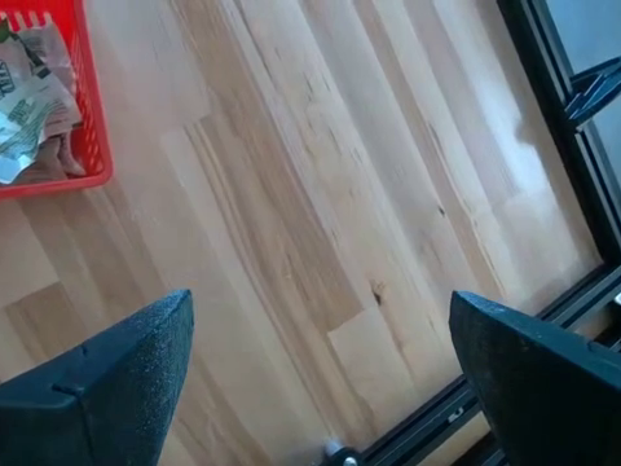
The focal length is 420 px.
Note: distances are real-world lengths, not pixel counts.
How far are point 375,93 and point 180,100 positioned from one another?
0.477 feet

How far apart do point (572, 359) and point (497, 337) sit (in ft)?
0.059

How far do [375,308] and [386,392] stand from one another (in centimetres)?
6.1

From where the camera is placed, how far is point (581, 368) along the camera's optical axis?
6.8cm

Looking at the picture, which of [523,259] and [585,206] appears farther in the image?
[585,206]

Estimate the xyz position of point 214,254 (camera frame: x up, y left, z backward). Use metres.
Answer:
(-0.014, 0.062, -0.268)

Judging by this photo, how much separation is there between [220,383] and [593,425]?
23.2cm

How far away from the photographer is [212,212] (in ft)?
0.884

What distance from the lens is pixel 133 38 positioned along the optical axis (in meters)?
0.257

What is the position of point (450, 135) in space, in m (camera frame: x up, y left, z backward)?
(0.079, -0.113, -0.347)

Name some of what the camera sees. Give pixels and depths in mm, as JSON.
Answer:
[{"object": "basket", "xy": [61, 163], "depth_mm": 224}]

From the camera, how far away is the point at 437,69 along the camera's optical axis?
13.62 inches

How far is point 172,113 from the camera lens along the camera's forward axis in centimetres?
26.4

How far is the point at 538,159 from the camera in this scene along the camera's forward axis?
38.1 cm

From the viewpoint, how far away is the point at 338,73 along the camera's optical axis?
0.311 meters

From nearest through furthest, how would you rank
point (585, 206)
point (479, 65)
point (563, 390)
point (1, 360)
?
1. point (563, 390)
2. point (1, 360)
3. point (479, 65)
4. point (585, 206)

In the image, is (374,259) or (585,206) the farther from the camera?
(585,206)

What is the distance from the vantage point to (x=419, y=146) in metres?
0.334
